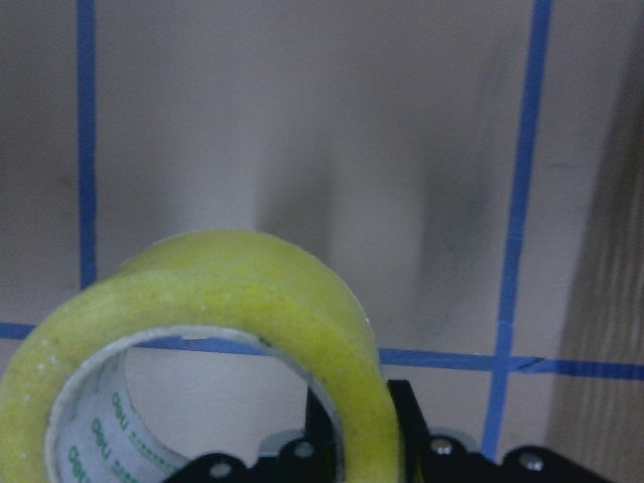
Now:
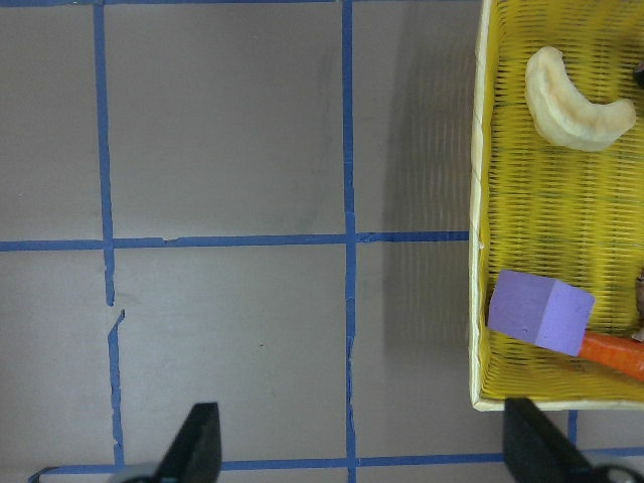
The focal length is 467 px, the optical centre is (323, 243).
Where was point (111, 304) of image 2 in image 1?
hidden
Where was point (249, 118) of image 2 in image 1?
[349, 146]
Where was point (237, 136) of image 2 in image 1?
[326, 177]
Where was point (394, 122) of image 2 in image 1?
[607, 174]
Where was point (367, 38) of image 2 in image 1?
[580, 18]
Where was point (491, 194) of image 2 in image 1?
out of view
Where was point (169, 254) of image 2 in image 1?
[193, 364]
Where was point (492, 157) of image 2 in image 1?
out of view
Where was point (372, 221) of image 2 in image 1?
[542, 340]
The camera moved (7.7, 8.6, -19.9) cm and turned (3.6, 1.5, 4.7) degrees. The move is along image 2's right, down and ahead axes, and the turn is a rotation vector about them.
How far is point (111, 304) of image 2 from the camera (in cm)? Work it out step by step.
Same point in image 1: hidden, so can't triangulate
Depth ≈ 47.7 cm
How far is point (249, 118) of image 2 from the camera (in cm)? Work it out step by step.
Same point in image 1: (349, 146)
Lens distortion: small
With the camera's turn undone = (349, 146) rotated by (-3.6, -1.5, -4.7) degrees = (330, 175)
Shift in x = 330 - 249 = 81 px
Pixels from centre = 330 - 323 = 7 px
Depth = (focal length · move right - pixels from centre · move ahead) / shift = (467 · 7.7 - 7 · (-19.9)) / 81 = (3595.9 - (-139.3)) / 81 = 3735.2 / 81 = 46.1 cm
